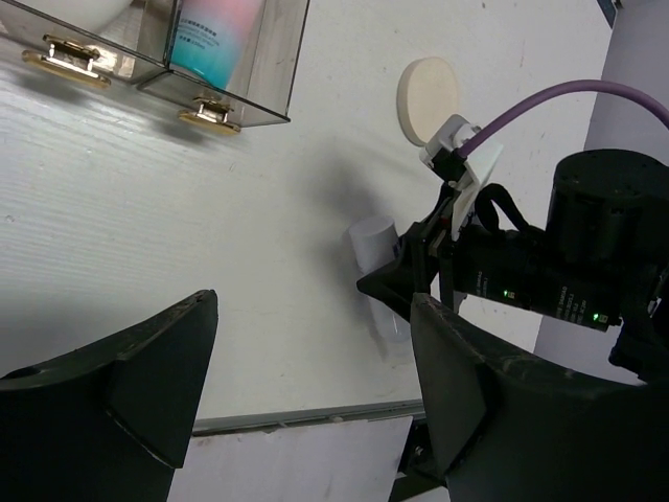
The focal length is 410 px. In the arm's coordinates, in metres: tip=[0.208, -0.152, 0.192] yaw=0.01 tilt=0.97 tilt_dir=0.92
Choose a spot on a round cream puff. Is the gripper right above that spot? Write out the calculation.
Round cream puff: pixel (429, 99)
Going straight down, the gripper lands at: (145, 244)
Gap right in the image ≈ 0.281 m
Gap up in the image ≈ 0.126 m
Image right, in the arm's axes = (cos(yaw), sin(yaw)) = (cos(0.01), sin(0.01)) = (1.000, 0.010)
Image up, in the arm's axes = (-sin(yaw), cos(yaw)) = (-0.010, 1.000)
Move = gap right × image right + gap up × image up = 0.281 × (1.000, 0.010) + 0.126 × (-0.010, 1.000) = (0.280, 0.129) m
New position = tip + move = (0.208, -0.152) + (0.280, 0.129) = (0.488, -0.023) m
Length of the move = √(0.280² + 0.129²) = 0.308 m
Lined up (within 0.02 m)? 0.308 ≥ 0.02, so no
